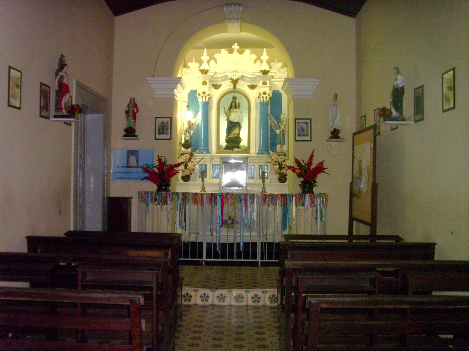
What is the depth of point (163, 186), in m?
6.180
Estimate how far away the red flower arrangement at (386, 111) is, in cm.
456.2
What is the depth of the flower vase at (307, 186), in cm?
605.9
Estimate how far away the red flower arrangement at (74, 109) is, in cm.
465.2
